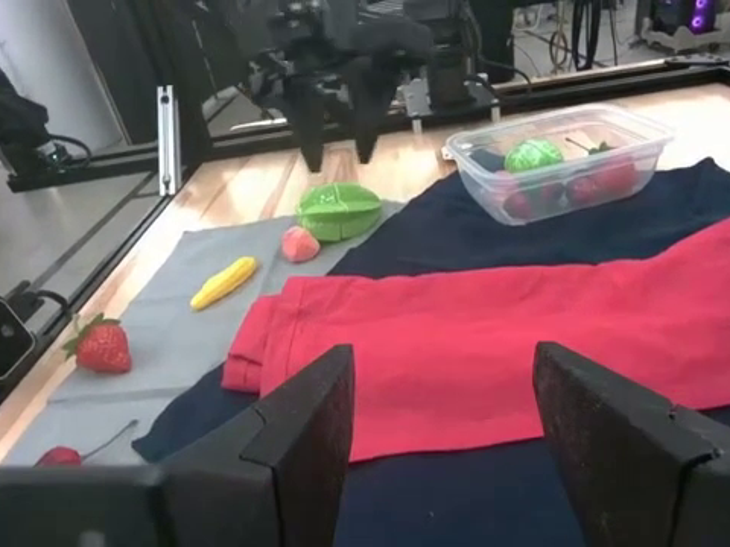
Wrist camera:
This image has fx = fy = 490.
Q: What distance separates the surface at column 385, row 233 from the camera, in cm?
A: About 42.7 centimetres
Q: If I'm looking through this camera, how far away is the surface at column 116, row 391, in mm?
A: About 321 millimetres
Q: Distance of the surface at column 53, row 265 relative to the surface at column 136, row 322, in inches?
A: About 7.4 inches
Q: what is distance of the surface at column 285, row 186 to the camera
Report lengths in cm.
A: About 58.5 centimetres
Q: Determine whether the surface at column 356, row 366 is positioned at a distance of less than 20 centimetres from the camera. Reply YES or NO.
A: NO
